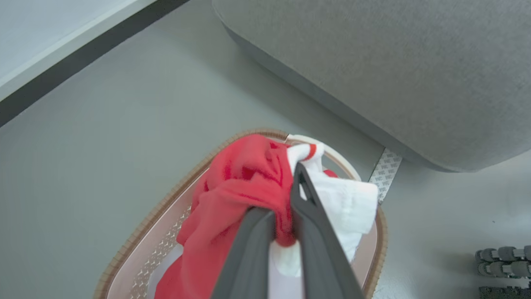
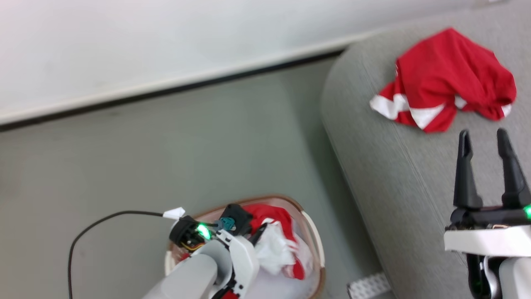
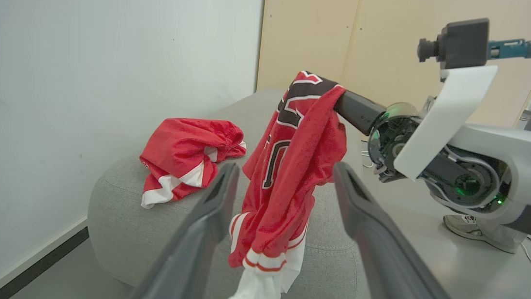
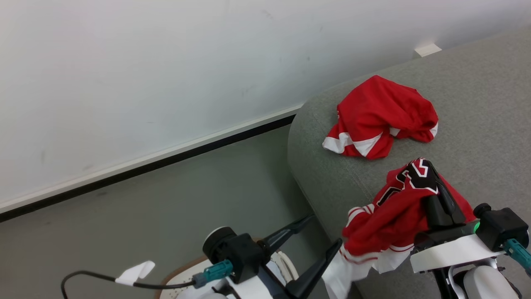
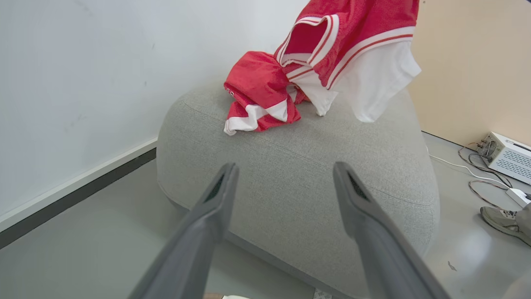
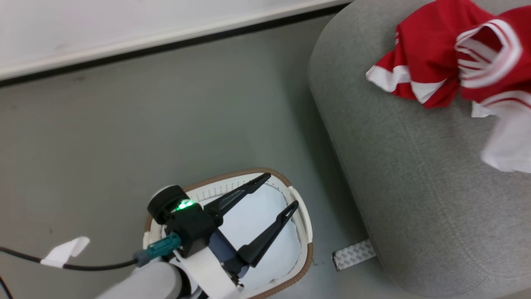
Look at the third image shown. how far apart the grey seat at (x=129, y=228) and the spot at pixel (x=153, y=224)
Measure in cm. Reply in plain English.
The spot at pixel (x=153, y=224) lies at a distance from the grey seat at (x=129, y=228) of about 5.3 cm.
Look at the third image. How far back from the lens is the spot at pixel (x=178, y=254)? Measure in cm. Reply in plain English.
The camera sees the spot at pixel (x=178, y=254) at a depth of 6.8 cm.
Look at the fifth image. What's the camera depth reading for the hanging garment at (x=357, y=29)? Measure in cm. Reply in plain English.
The picture puts the hanging garment at (x=357, y=29) at a depth of 33.3 cm.
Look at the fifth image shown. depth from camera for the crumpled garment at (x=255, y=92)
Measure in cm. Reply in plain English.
The crumpled garment at (x=255, y=92) is at a depth of 40.3 cm.
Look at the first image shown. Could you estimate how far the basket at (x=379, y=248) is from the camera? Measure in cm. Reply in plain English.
The z-distance from the camera to the basket at (x=379, y=248) is 25.7 cm.
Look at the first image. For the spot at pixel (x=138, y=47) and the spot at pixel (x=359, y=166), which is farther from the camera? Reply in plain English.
Of the spot at pixel (x=138, y=47) and the spot at pixel (x=359, y=166), the one with the larger depth is the spot at pixel (x=138, y=47).
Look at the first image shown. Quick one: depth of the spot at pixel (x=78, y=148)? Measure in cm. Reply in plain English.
In camera coordinates, the spot at pixel (x=78, y=148) has a depth of 44.3 cm.
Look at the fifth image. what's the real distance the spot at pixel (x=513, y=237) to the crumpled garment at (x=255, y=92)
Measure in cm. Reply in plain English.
The straight-line distance between the spot at pixel (x=513, y=237) and the crumpled garment at (x=255, y=92) is 115.8 cm.
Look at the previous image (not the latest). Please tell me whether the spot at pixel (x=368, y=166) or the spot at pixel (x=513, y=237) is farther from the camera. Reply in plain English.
Of the spot at pixel (x=368, y=166) and the spot at pixel (x=513, y=237), the more distant from the viewpoint is the spot at pixel (x=513, y=237).
